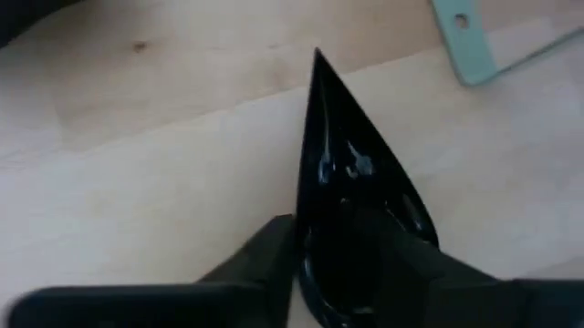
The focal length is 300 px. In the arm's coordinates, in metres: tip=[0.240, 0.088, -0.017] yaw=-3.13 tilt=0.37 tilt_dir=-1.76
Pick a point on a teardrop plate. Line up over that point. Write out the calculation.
Teardrop plate: pixel (351, 182)
Spot straight below the gripper: (321, 218)
Gap right in the image ≈ 0.008 m
Gap up in the image ≈ 0.013 m
Image right, in the arm's axes = (cos(yaw), sin(yaw)) = (cos(-3.13), sin(-3.13)) = (-1.000, -0.012)
Image up, in the arm's axes = (-sin(yaw), cos(yaw)) = (0.012, -1.000)
Move = gap right × image right + gap up × image up = 0.008 × (-1.000, -0.012) + 0.013 × (0.012, -1.000) = (-0.008, -0.013) m
Target = tip + move = (0.240, 0.088) + (-0.008, -0.013) = (0.232, 0.075) m
Length of the move = √((-0.008)² + (-0.013)²) = 0.015 m
Already lined up (within 0.02 m)? 0.015 < 0.02, so yes
